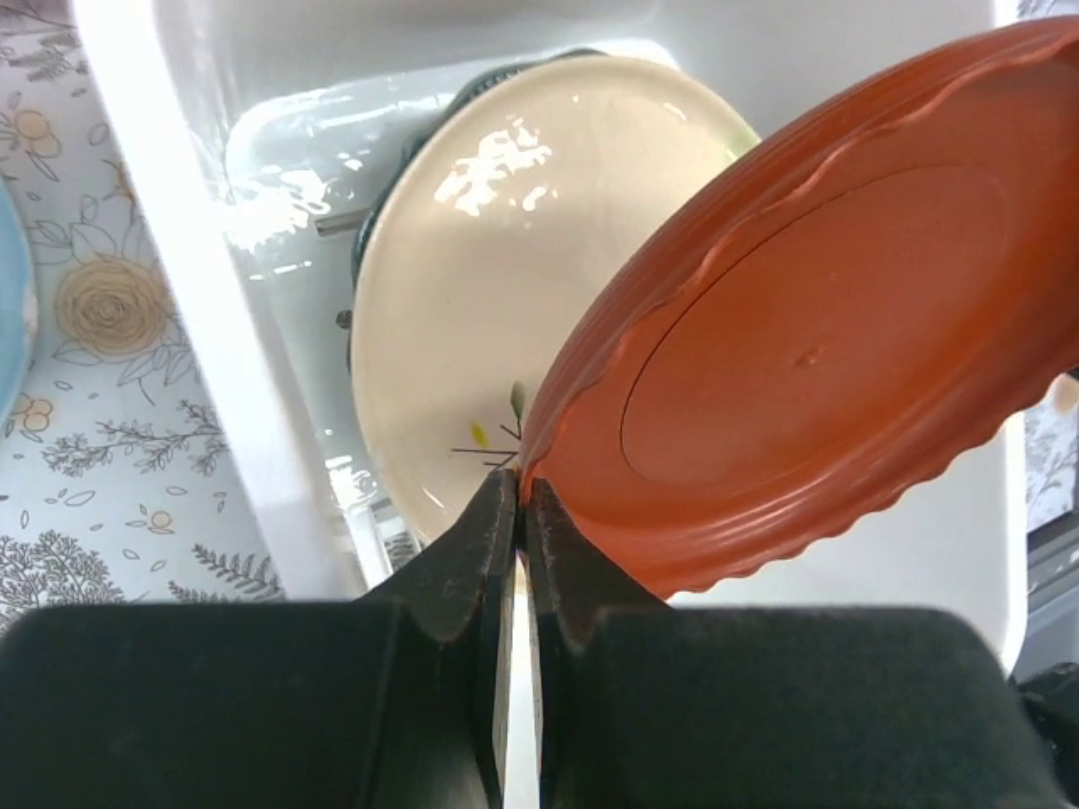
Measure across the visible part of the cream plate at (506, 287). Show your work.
Real size: about 17.1 cm
Edges: (362, 435), (653, 63)
Size in pixels = sqrt((653 - 362)^2 + (435 - 63)^2) = 472 px
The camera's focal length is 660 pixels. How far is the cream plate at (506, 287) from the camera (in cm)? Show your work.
Distance = focal length * real size / size in pixels = 660 * 17.1 / 472 = 23.9 cm
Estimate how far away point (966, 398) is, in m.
0.195
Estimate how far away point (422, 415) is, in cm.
23.2
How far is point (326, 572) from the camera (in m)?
0.154
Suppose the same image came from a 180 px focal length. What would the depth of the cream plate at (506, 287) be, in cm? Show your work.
Distance = focal length * real size / size in pixels = 180 * 17.1 / 472 = 6.5 cm
